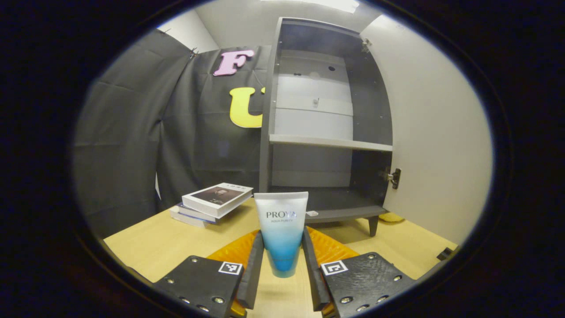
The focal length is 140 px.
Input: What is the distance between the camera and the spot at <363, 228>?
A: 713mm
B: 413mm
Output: B: 413mm
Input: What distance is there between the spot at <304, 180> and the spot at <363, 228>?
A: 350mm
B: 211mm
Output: A: 350mm
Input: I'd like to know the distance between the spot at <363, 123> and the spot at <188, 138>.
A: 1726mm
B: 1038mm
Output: B: 1038mm
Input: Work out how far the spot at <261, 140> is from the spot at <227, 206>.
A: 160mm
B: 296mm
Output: B: 296mm
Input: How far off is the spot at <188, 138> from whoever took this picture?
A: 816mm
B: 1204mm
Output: A: 816mm
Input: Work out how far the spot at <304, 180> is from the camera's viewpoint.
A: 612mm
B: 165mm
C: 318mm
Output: A: 612mm
